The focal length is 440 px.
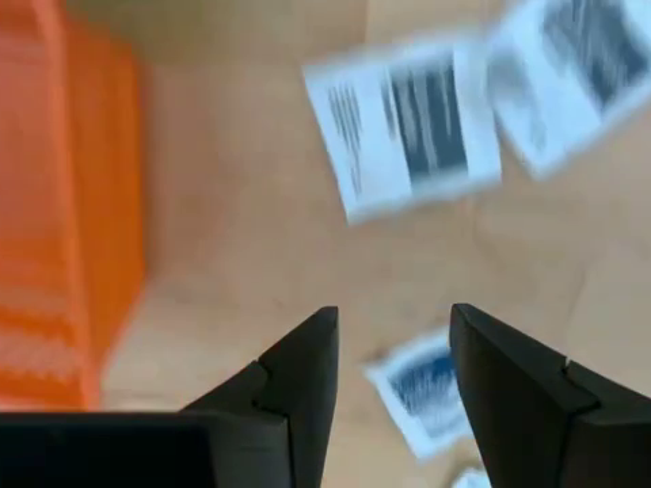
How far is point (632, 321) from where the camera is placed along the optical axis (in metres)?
0.157

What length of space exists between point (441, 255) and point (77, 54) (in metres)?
0.121

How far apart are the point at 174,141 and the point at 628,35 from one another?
0.478 feet

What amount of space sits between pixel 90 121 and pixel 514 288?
0.470 ft

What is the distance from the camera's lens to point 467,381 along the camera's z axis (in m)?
0.090

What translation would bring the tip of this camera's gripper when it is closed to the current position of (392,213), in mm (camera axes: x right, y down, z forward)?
(7, -30, 44)

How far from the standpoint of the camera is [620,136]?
0.134m

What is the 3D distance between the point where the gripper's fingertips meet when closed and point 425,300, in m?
0.059

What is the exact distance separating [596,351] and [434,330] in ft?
0.208

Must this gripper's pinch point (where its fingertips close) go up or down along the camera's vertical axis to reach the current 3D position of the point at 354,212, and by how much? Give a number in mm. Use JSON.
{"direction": "up", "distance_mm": 30}

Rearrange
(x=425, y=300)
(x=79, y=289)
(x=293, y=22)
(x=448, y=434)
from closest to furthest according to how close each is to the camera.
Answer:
(x=79, y=289) → (x=293, y=22) → (x=425, y=300) → (x=448, y=434)

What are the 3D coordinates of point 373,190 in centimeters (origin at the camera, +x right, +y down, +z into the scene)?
(1.7, -1.8, 15.0)

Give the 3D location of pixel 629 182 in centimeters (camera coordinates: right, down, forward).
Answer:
(10.1, -2.0, 13.9)

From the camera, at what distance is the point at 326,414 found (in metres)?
0.083

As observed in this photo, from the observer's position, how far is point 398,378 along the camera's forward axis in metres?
0.177

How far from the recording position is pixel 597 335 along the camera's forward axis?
161mm

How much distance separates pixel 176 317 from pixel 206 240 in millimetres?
37

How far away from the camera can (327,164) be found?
149mm

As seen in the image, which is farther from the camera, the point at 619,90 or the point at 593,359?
the point at 593,359

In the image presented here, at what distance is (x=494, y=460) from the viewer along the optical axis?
7.8cm

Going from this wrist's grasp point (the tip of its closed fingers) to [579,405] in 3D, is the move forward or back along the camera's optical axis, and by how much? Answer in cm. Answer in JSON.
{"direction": "back", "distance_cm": 5.2}

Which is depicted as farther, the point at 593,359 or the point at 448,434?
the point at 448,434

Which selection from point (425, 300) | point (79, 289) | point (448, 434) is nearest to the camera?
point (79, 289)

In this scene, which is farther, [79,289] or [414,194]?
[414,194]

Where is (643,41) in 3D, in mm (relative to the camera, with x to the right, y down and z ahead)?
(94, -60, 123)

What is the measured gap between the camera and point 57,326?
168mm

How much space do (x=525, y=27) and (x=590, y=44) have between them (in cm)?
2.0
